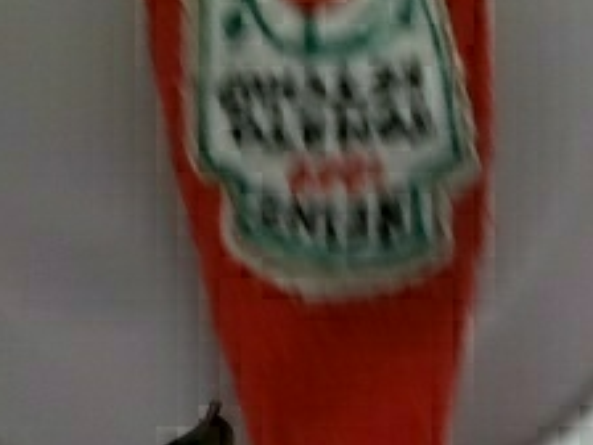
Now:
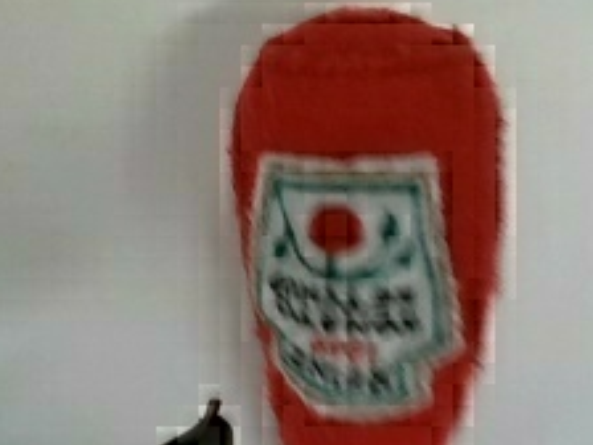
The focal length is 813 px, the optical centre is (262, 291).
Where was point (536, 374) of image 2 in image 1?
out of view
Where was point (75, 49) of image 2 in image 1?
out of view
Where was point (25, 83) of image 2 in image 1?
out of view
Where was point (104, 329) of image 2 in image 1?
out of view
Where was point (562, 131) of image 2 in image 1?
out of view
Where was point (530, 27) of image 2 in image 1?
out of view
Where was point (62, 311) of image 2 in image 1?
out of view
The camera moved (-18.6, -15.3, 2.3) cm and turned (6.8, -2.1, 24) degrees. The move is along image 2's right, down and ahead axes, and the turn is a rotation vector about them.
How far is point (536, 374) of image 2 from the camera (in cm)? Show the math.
Match in image 1: out of view, so can't triangulate
Estimated depth ≈ 21.8 cm
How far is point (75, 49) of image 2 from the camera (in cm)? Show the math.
Match in image 1: out of view, so can't triangulate
Estimated depth ≈ 22.8 cm
